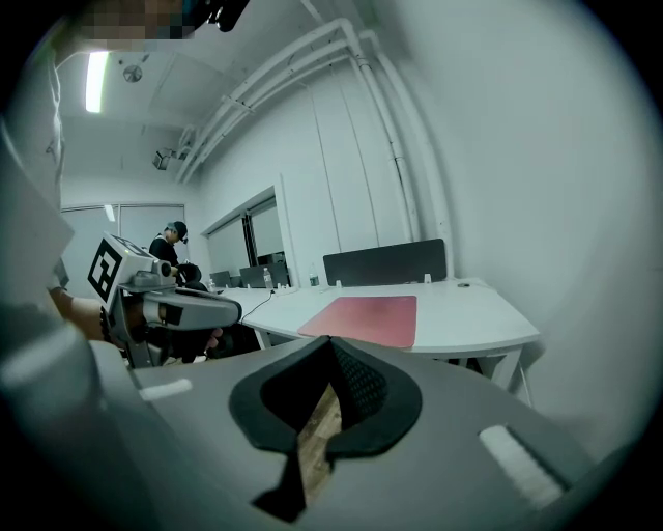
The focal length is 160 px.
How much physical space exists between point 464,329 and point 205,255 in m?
3.450

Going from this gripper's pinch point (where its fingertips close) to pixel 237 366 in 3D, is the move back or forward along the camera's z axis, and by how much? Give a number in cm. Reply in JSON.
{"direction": "back", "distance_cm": 5.2}

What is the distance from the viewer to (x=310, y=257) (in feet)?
4.346

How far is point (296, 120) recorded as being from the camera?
1.168 metres

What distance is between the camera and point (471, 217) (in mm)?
742

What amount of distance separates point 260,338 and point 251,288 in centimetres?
101.8

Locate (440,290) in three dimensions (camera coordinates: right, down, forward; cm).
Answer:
(54.3, 14.6, 68.9)

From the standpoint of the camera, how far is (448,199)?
79.2cm

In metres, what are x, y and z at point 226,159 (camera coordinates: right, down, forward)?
(-1.514, -1.464, 1.746)

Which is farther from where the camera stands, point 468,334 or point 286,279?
point 286,279

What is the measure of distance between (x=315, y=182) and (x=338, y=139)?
0.385 metres

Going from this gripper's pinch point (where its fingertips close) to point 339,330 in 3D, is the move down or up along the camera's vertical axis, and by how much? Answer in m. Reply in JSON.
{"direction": "down", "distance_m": 0.203}

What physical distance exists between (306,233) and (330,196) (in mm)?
374

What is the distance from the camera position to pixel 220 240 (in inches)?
88.54

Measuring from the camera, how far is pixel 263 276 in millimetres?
1527

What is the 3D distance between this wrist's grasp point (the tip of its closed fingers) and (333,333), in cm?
48.3

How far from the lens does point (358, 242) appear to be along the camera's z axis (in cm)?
111.9

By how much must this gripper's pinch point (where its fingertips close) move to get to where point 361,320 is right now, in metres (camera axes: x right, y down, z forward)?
(0.121, 0.184, 0.492)

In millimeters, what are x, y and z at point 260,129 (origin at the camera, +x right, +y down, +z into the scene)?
(-826, -1523, 1386)

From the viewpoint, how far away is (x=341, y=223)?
1155mm

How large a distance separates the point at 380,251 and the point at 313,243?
58.5 cm

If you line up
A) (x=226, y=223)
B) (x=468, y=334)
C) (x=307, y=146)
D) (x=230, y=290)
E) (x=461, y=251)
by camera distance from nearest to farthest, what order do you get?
(x=468, y=334)
(x=461, y=251)
(x=307, y=146)
(x=230, y=290)
(x=226, y=223)

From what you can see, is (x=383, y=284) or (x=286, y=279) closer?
(x=383, y=284)

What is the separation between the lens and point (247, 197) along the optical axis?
5.256 feet

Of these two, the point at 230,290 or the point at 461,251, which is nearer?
the point at 461,251

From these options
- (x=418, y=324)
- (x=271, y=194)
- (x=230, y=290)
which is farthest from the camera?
(x=230, y=290)

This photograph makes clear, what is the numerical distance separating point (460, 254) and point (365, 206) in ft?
2.298
